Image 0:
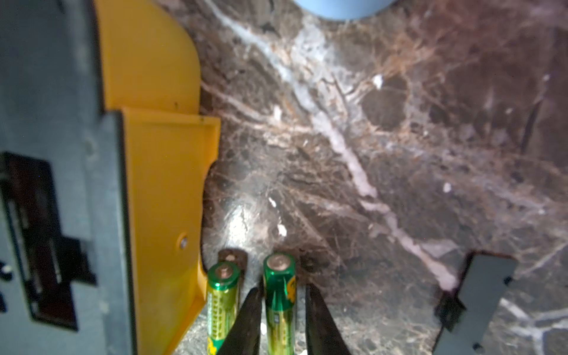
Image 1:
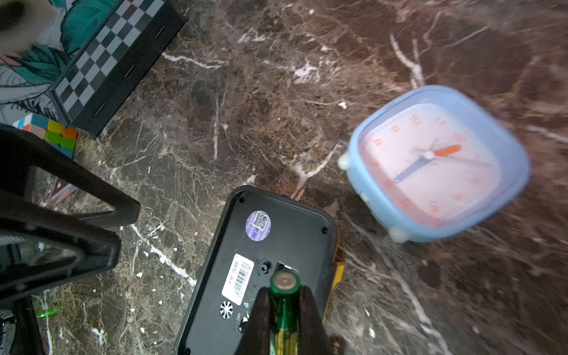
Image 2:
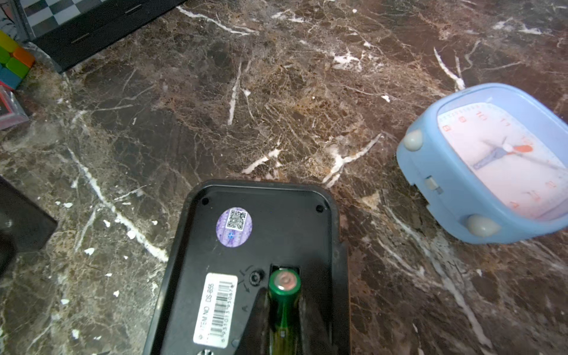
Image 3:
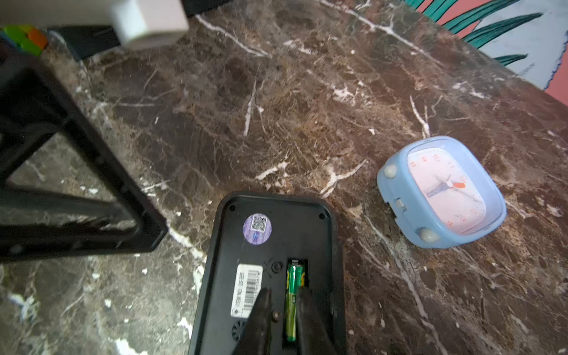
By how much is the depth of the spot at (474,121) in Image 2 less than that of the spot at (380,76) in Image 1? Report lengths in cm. 6.1
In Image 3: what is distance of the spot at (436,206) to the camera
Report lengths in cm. 17.5
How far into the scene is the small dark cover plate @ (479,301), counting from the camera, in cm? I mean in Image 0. 8.6
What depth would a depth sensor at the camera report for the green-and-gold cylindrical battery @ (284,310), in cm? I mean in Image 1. 8.4
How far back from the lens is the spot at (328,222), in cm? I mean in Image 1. 14.5
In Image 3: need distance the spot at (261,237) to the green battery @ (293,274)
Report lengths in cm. 3.6
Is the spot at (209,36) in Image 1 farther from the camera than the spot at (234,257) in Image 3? yes
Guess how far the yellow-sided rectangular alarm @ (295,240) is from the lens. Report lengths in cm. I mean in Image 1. 15.4
